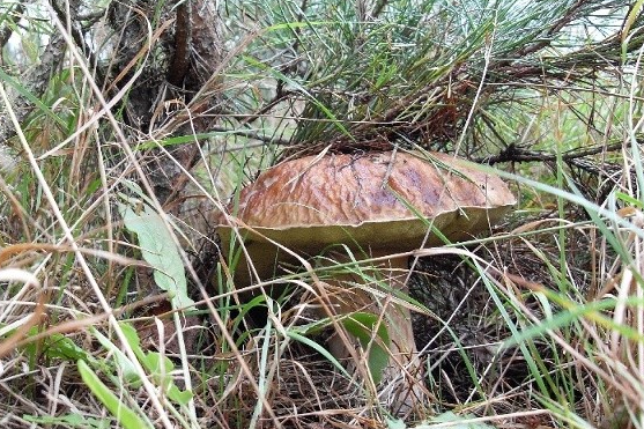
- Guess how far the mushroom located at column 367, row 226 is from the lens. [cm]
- 50.0 cm
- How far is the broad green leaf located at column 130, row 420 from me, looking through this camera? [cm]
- 34.7 cm
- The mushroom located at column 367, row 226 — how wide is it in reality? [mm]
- 169 mm
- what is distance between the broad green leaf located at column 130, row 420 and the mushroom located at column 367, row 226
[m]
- 0.195 m
